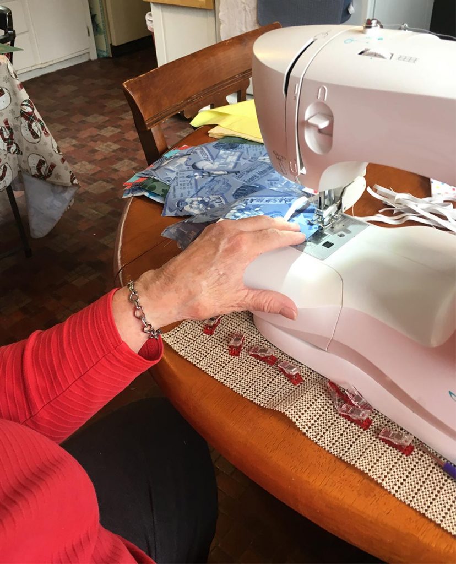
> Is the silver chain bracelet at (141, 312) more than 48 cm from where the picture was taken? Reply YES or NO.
YES
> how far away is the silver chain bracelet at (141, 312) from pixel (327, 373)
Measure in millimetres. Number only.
201
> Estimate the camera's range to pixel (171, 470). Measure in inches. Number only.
37.5
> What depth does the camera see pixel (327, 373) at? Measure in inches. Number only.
32.0
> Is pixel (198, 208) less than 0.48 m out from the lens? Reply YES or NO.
NO
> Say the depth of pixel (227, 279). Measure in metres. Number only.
0.813
